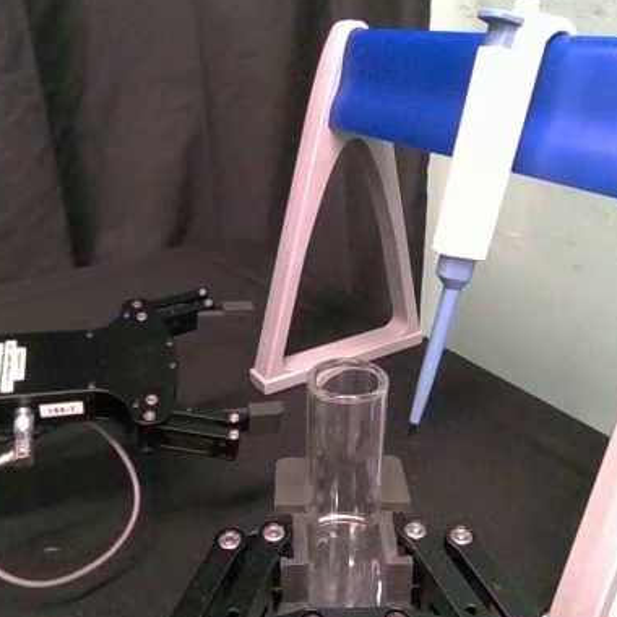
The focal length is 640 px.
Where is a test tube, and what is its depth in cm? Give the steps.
Pixel: (346, 408)
Opposite edges: (310, 483), (379, 483)
Size in the image = 379 - 310 = 69 px
True size ≈ 1.5 cm
Distance from the camera = focal length · true size / size in the image = 640 · 1.5 / 69 = 13.9 cm
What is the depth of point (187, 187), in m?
0.80
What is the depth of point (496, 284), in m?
0.89
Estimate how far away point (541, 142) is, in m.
0.31
